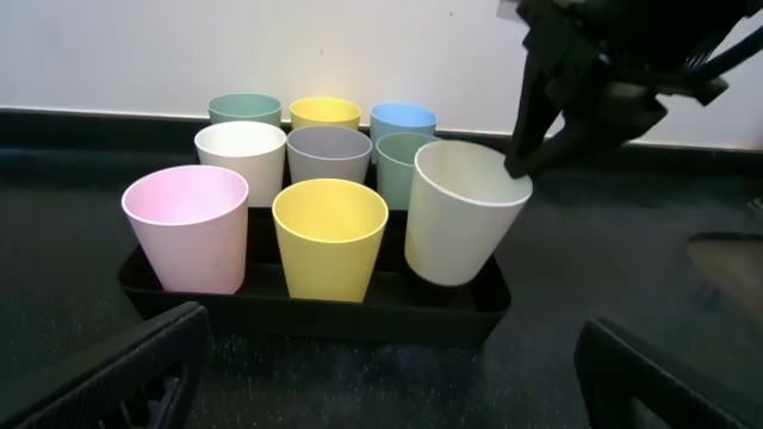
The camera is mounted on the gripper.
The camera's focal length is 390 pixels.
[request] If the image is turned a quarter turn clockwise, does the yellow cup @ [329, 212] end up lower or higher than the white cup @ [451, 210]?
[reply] higher
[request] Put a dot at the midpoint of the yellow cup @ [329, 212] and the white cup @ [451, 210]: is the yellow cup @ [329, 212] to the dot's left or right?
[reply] left
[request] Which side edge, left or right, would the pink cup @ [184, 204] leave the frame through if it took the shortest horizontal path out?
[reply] left
